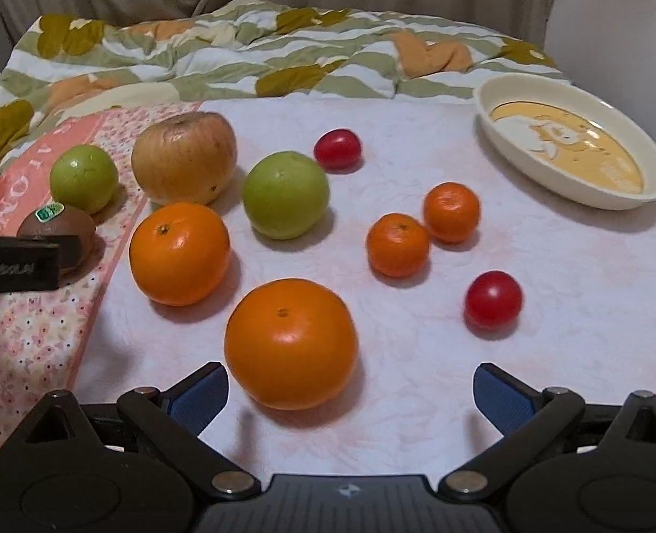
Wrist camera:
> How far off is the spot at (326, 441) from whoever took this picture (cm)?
16.9 cm
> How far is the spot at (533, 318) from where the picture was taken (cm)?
20.7 cm
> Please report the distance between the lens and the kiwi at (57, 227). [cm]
21.1 cm
